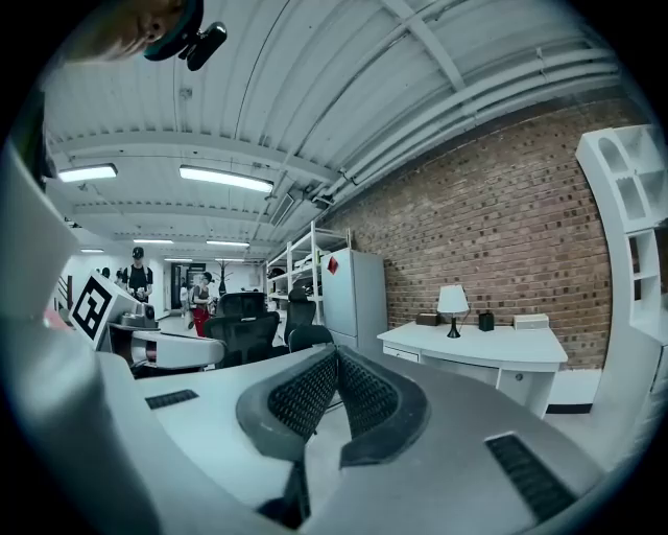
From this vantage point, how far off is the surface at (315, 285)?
1.86 m
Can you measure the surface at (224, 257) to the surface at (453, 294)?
5.31 m
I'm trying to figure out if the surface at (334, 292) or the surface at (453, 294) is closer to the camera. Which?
the surface at (453, 294)
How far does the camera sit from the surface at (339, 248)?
2.52 m
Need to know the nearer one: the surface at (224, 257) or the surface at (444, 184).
the surface at (444, 184)
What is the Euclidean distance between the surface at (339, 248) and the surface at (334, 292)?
1.05 m
